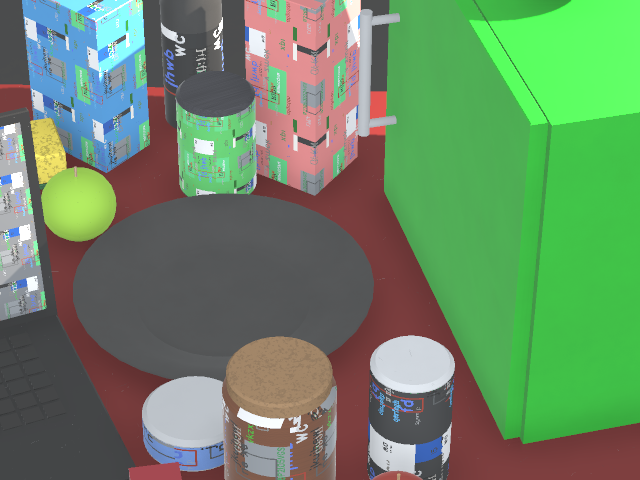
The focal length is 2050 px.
Depth of pixel (x=59, y=286) from the viewer?

1.85 metres.

What is the distance between the can located at (x=216, y=134) and pixel (x=196, y=119), measured point to point?

0.02 metres.

How much greater is the camera distance to the can located at (x=216, y=134) than to the jar located at (x=279, y=412)?

0.36 metres.

